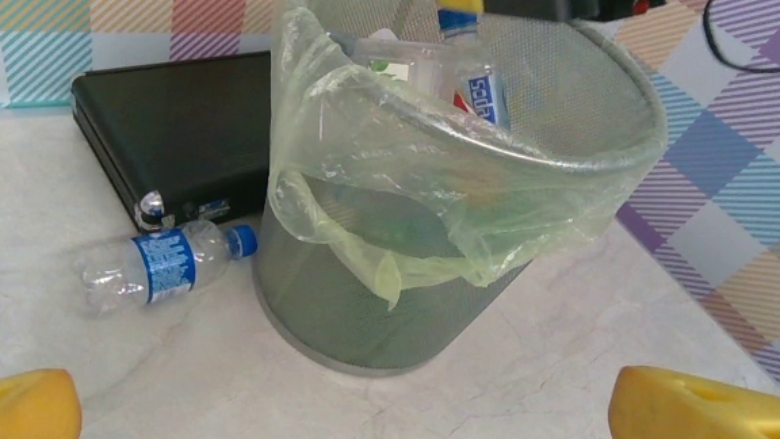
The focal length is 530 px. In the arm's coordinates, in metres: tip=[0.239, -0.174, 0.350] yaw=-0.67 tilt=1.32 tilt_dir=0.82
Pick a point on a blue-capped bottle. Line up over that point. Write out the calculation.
Blue-capped bottle: pixel (164, 263)
Going straight down, the gripper lands: below the image
Offset right in the image ~ -0.066 m
Offset up in the image ~ 0.243 m
Image right, in the arm's axes = (cos(yaw), sin(yaw)) = (cos(-0.67), sin(-0.67)) = (0.784, -0.621)
Image up, in the arm's axes = (-sin(yaw), cos(yaw)) = (0.621, 0.784)
Move = offset right * image right + offset up * image up = -0.066 * (0.784, -0.621) + 0.243 * (0.621, 0.784) = (0.099, 0.231) m
New position = tip + move = (0.239, -0.174) + (0.099, 0.231) = (0.338, 0.057) m
Distance to move = sqrt(0.099**2 + 0.231**2) = 0.251 m
Already lined up (within 0.02 m)? 0.251 >= 0.02, so no
